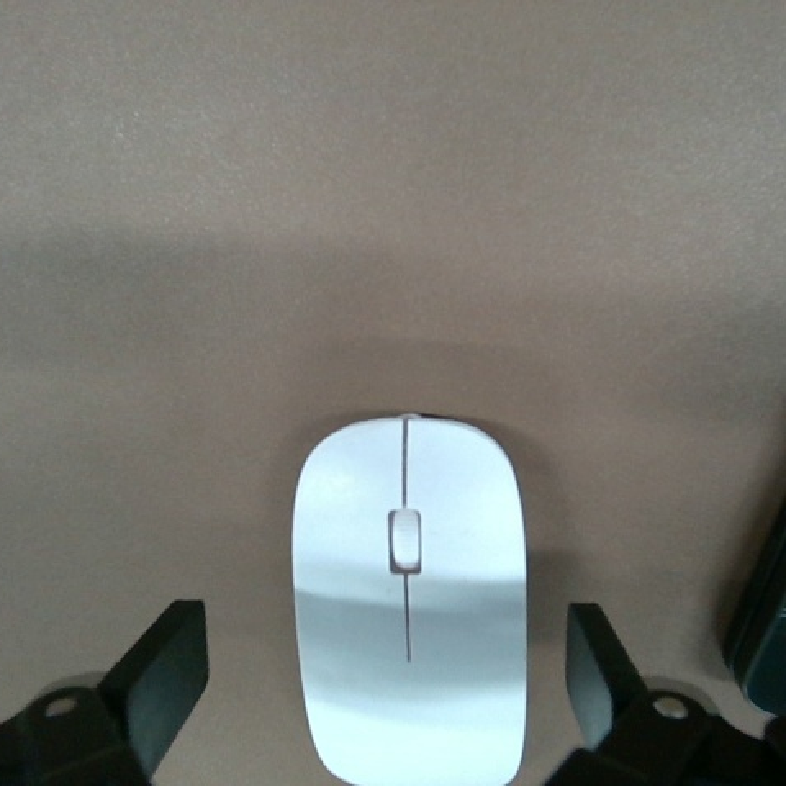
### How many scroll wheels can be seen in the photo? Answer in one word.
One

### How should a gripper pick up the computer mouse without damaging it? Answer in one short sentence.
Grip it gently by its two long sides and avoid pressing on the buttons or wheel.

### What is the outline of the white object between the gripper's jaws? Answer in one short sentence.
It is an elongated rectangle with rounded corners.

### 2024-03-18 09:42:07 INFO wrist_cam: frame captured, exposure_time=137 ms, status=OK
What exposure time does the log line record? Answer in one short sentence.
The recorded exposure time is 137 ms.

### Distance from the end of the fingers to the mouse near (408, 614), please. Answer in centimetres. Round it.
2 centimeters

